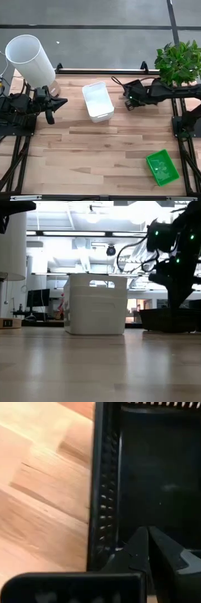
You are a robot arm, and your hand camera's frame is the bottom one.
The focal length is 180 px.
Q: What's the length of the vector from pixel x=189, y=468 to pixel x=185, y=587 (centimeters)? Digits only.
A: 14.5
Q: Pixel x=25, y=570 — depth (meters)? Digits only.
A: 0.178
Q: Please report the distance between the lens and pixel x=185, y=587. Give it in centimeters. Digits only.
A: 4.9
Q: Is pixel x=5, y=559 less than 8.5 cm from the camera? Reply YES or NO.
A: NO
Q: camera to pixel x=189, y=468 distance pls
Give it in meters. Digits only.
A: 0.166
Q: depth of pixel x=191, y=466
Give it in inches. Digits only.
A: 6.5
